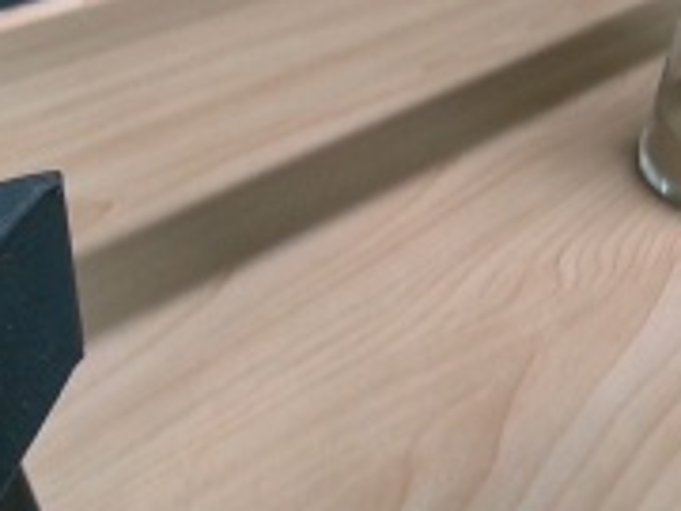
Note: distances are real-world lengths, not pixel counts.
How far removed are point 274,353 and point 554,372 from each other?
0.094 metres

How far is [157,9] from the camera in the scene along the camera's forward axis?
0.461 m

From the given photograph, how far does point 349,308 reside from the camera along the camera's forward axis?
297 mm

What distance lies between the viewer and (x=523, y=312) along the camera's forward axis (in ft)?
0.976

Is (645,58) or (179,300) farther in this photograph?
(645,58)

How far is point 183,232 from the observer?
0.324m

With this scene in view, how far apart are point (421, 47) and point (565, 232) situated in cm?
15.8

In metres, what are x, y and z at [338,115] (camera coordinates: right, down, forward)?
(-0.001, -0.067, 0.388)

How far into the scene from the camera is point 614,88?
16.32 inches

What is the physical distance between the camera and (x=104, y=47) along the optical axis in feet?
1.403

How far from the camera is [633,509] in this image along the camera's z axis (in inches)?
9.49

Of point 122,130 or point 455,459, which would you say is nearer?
point 455,459

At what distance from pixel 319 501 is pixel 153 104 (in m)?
0.223

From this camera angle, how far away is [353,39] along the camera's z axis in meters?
0.442

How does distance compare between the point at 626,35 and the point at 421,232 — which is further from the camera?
the point at 626,35

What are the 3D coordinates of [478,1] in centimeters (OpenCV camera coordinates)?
(8.3, -15.2, 48.2)

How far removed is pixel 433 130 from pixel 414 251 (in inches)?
3.38

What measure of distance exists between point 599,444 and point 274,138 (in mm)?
195

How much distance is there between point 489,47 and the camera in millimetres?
443

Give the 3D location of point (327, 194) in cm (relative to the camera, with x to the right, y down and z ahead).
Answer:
(-0.5, -2.6, 34.4)

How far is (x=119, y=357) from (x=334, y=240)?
0.094m
